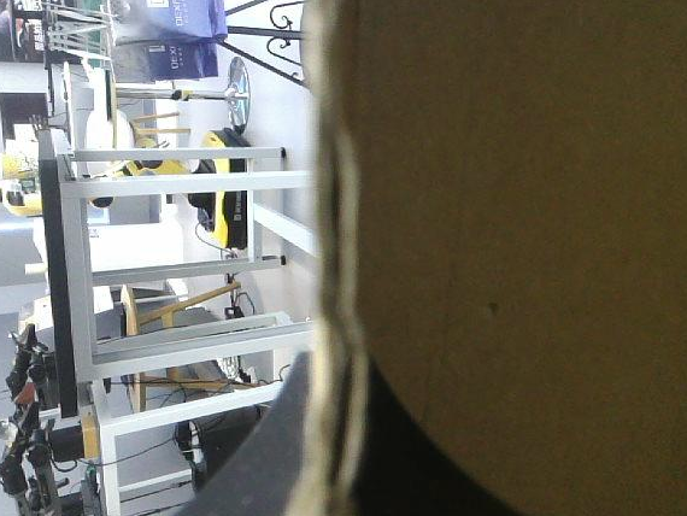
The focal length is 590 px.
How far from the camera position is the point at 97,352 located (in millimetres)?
1699

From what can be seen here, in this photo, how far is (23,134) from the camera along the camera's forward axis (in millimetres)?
4104

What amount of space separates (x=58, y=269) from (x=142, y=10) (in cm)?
81.1

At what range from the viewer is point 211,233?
312.2 cm

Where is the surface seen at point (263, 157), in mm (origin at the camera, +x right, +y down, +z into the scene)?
(-349, -439, 2572)

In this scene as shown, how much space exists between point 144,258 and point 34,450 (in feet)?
8.069

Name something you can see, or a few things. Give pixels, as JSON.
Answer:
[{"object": "board", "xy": [526, 220]}]

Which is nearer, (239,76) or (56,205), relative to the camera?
(56,205)

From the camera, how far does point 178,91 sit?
118.06 inches

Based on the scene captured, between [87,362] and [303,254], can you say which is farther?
[303,254]

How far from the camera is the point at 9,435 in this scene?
159.1 cm

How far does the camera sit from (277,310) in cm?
277.5

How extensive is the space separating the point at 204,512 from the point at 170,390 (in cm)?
292.8

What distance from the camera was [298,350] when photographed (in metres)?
2.197

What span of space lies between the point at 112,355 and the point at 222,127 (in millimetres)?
1678

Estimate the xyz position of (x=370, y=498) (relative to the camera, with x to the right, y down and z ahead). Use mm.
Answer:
(3, 28, 70)

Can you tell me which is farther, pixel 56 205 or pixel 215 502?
pixel 56 205

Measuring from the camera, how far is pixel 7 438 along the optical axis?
5.199 feet
